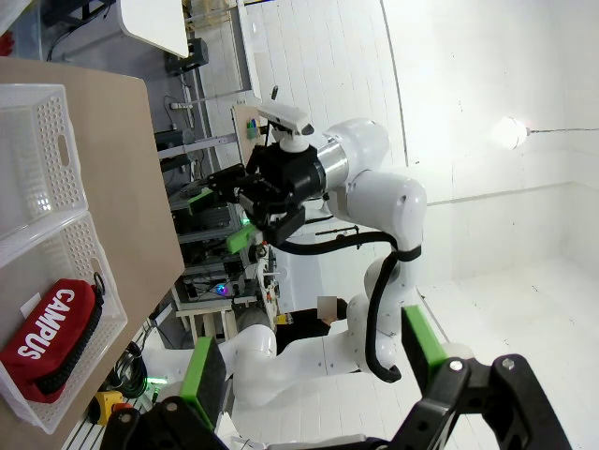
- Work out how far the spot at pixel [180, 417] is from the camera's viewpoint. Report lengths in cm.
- 9.0 cm
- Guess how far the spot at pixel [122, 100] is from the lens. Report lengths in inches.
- 28.7 in
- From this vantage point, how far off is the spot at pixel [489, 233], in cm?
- 421.3 cm
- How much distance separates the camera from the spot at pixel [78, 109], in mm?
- 548 mm
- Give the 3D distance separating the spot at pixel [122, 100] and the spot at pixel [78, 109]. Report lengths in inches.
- 7.8 in
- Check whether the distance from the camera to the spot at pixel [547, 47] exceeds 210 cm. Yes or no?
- yes
